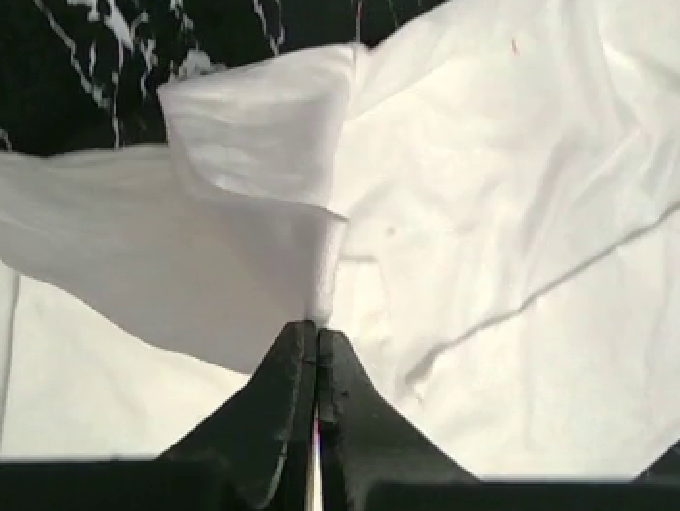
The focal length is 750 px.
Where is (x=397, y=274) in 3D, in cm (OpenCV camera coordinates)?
(2.9, 1.0, 38.3)

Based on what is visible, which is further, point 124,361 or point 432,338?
point 432,338

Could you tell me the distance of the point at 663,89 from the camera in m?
0.516

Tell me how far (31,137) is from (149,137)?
47 millimetres

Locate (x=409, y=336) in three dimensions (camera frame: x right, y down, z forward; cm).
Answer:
(3.5, 4.2, 38.8)

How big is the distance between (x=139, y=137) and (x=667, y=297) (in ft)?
1.237

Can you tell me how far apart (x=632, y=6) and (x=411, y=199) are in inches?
8.72

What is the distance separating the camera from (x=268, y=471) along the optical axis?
7.8 centimetres

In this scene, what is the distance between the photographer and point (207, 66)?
12.99 inches

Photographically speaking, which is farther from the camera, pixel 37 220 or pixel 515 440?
pixel 515 440

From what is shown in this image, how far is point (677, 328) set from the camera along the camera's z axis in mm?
521

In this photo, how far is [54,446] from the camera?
0.943ft

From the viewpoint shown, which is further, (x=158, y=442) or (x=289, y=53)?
(x=289, y=53)

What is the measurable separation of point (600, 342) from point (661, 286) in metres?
0.073

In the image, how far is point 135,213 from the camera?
293mm

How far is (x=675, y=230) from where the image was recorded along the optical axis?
0.519m

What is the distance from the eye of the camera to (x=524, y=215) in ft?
1.434
